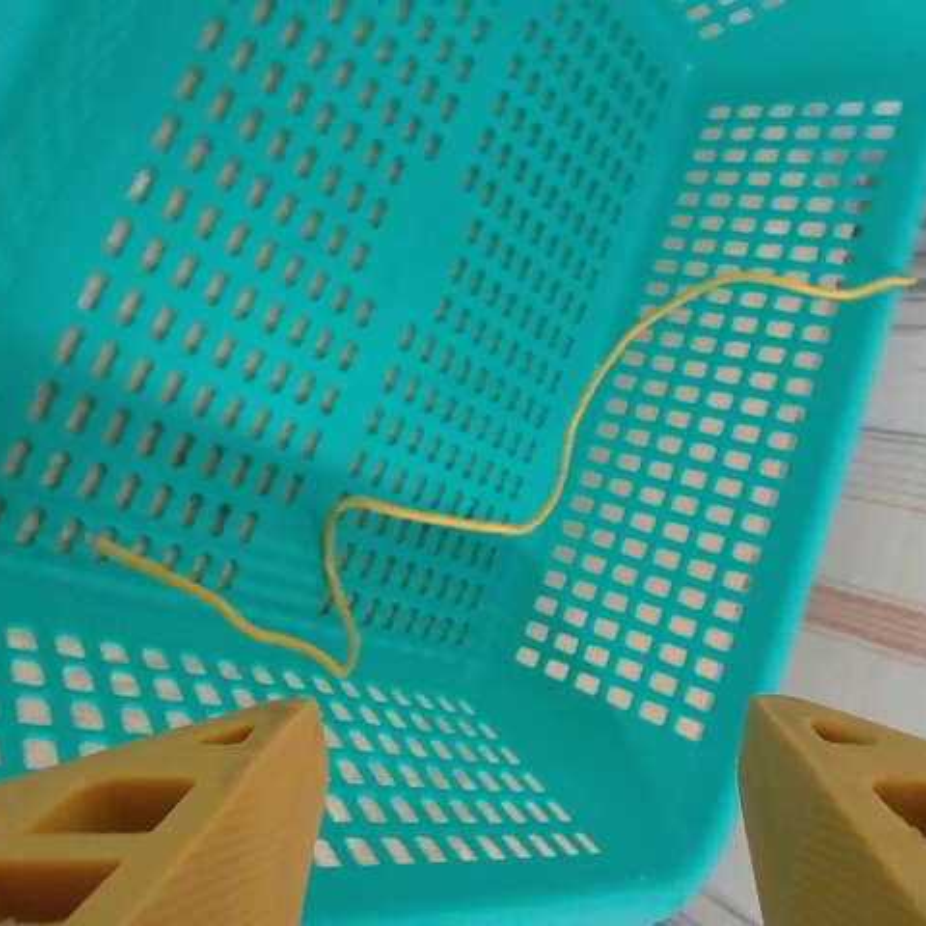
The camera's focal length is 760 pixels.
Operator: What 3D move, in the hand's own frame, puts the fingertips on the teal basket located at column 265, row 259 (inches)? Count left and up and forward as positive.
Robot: (+3.1, +1.0, +6.1)
